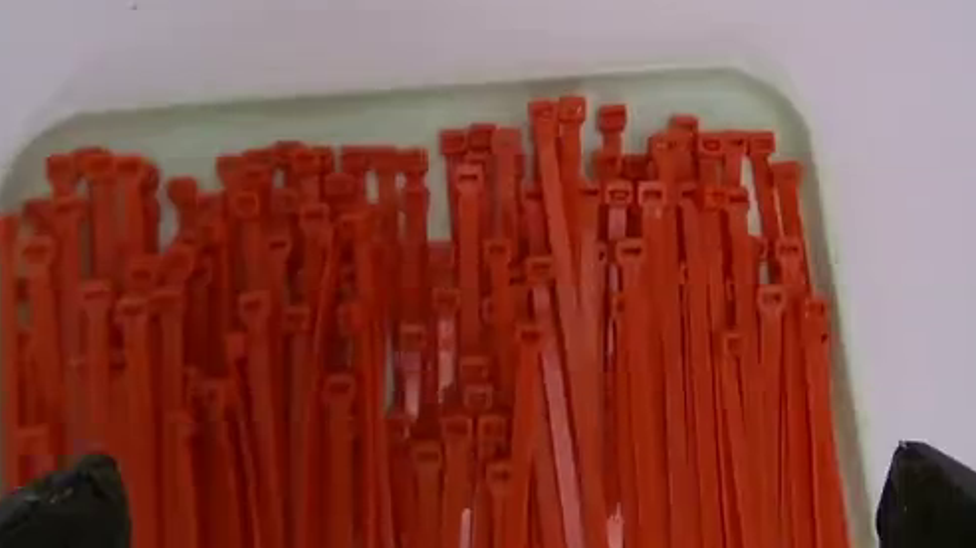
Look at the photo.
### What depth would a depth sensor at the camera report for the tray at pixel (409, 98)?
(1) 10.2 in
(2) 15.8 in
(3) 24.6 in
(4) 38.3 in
1

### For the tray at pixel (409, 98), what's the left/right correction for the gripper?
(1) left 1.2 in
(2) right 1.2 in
1

